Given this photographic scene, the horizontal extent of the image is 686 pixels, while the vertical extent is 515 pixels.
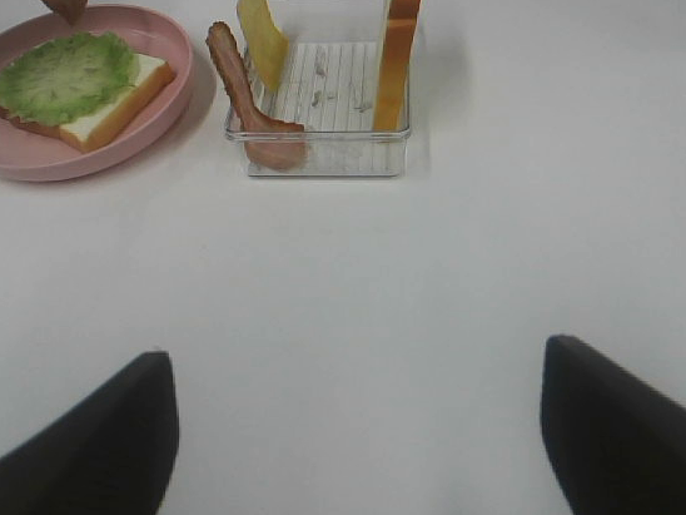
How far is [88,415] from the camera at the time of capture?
9.3 centimetres

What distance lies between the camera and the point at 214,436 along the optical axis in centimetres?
35.7

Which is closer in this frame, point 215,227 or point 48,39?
point 215,227

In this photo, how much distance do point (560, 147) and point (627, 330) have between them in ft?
0.520

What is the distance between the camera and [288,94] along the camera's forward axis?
0.529 meters

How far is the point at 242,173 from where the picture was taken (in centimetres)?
47.8

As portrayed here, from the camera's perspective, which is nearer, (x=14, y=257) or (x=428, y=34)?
(x=14, y=257)

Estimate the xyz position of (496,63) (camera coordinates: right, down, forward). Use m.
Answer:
(0.134, -0.169, 0.537)

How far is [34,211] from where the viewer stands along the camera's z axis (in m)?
0.468

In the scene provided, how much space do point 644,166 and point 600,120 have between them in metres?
0.054

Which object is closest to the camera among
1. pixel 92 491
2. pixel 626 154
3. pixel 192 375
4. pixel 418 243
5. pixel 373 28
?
pixel 92 491

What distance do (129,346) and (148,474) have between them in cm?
30.5

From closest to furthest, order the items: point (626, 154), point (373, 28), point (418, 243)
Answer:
point (418, 243), point (626, 154), point (373, 28)

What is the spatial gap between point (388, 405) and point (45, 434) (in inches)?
11.22

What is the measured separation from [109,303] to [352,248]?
163 mm

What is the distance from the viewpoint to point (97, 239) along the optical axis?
44.8 centimetres

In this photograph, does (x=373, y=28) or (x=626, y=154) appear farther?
(x=373, y=28)

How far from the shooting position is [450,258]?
1.370ft

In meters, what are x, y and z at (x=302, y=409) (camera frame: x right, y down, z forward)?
(-0.023, 0.086, 0.362)

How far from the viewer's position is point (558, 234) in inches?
16.67

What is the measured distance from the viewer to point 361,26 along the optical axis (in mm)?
558

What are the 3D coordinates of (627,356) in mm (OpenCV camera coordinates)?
(166, 57, 368)

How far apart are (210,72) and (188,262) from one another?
21.1 cm
